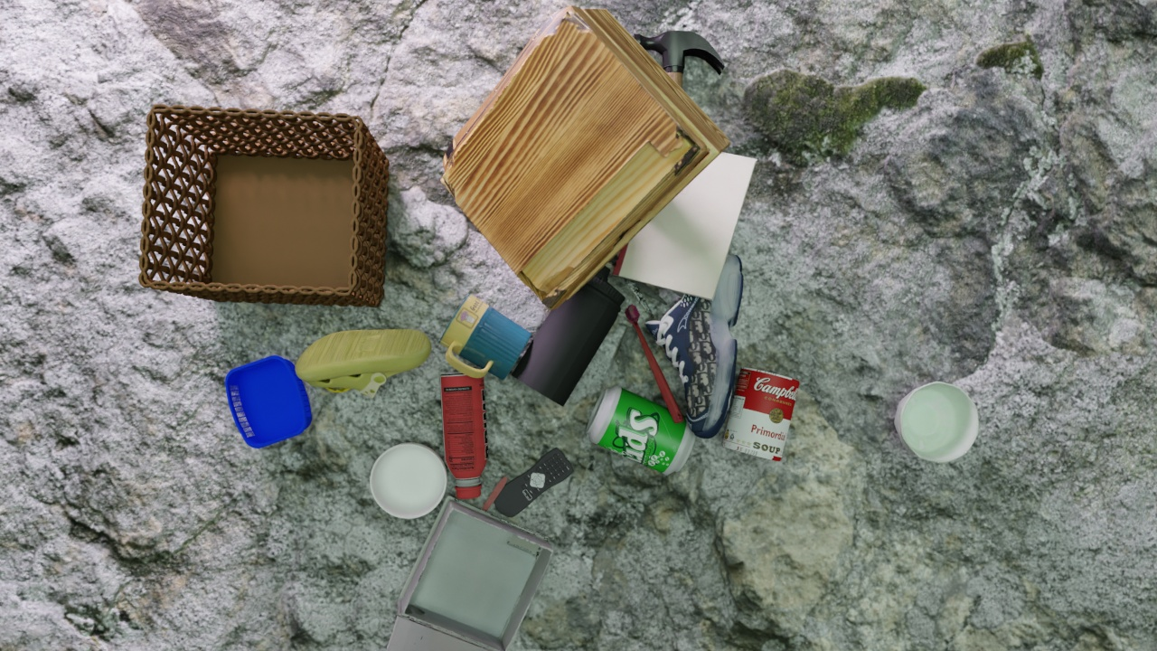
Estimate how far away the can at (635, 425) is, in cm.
117.2
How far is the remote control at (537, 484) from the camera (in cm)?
119.7
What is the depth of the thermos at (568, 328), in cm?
117.1
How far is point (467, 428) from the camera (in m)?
1.137
